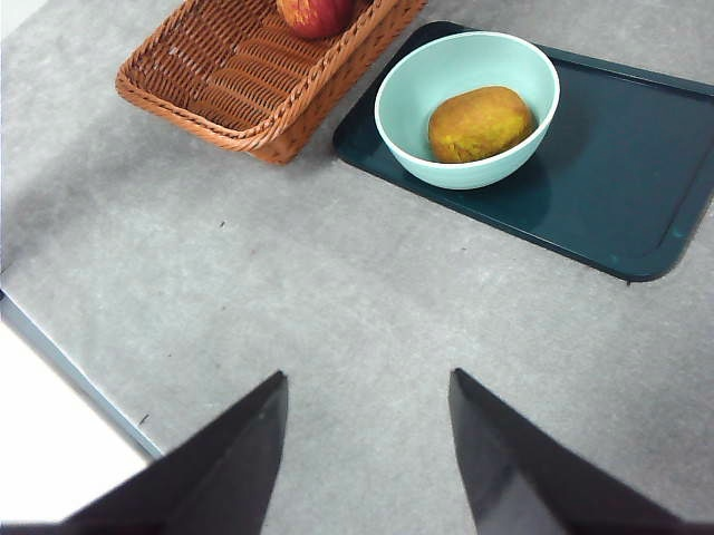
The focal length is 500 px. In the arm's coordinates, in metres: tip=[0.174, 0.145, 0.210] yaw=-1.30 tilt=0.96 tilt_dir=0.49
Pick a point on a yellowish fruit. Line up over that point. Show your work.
Yellowish fruit: at (480, 124)
Going straight down, the gripper lands at: (464, 494)
Gap right in the image ≈ 0.039 m
Gap up in the image ≈ 0.218 m
Image right, in the arm's axes = (cos(yaw), sin(yaw)) = (cos(-1.30), sin(-1.30)) = (0.267, -0.964)
Image up, in the arm's axes = (-sin(yaw), cos(yaw)) = (0.964, 0.267)
Move = gap right × image right + gap up × image up = 0.039 × (0.267, -0.964) + 0.218 × (0.964, 0.267) = (0.221, 0.021) m
New position = tip + move = (0.174, 0.145) + (0.221, 0.021) = (0.395, 0.166) m
Distance to move = √(0.221² + 0.021²) = 0.222 m
Already lined up (within 0.02 m)? 0.222 ≥ 0.02, so no
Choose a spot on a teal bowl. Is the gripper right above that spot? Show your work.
Teal bowl: at (465, 52)
Going straight down, the gripper lands at: (464, 494)
Gap right in the image ≈ 0.037 m
Gap up in the image ≈ 0.289 m
Image right, in the arm's axes = (cos(yaw), sin(yaw)) = (cos(-1.30), sin(-1.30)) = (0.267, -0.964)
Image up, in the arm's axes = (-sin(yaw), cos(yaw)) = (0.964, 0.267)
Move = gap right × image right + gap up × image up = 0.037 × (0.267, -0.964) + 0.289 × (0.964, 0.267) = (0.288, 0.041) m
New position = tip + move = (0.174, 0.145) + (0.288, 0.041) = (0.462, 0.186) m
Distance to move = √(0.288² + 0.041²) = 0.291 m
Lined up (within 0.02 m)? 0.291 ≥ 0.02, so no
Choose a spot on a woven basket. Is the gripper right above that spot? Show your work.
Woven basket: at (223, 79)
Going straight down, the gripper lands at: (464, 494)
Gap right in the image ≈ -0.190 m
Gap up in the image ≈ 0.369 m
Image right, in the arm's axes = (cos(yaw), sin(yaw)) = (cos(-1.30), sin(-1.30)) = (0.267, -0.964)
Image up, in the arm's axes = (-sin(yaw), cos(yaw)) = (0.964, 0.267)
Move = gap right × image right + gap up × image up = -0.190 × (0.267, -0.964) + 0.369 × (0.964, 0.267) = (0.305, 0.282) m
New position = tip + move = (0.174, 0.145) + (0.305, 0.282) = (0.479, 0.427) m
Distance to move = √(0.305² + 0.282²) = 0.415 m
Lined up (within 0.02 m)? 0.415 ≥ 0.02, so no
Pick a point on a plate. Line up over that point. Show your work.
Plate: at (636, 166)
Going straight down, the gripper lands at: (464, 494)
Gap right in the image ≈ 0.136 m
Gap up in the image ≈ 0.199 m
Image right, in the arm's axes = (cos(yaw), sin(yaw)) = (cos(-1.30), sin(-1.30)) = (0.267, -0.964)
Image up, in the arm's axes = (-sin(yaw), cos(yaw)) = (0.964, 0.267)
Move = gap right × image right + gap up × image up = 0.136 × (0.267, -0.964) + 0.199 × (0.964, 0.267) = (0.228, -0.078) m
New position = tip + move = (0.174, 0.145) + (0.228, -0.078) = (0.402, 0.067) m
Distance to move = √(0.228² + (-0.078)²) = 0.241 m
Already lined up (within 0.02 m)? 0.241 ≥ 0.02, so no
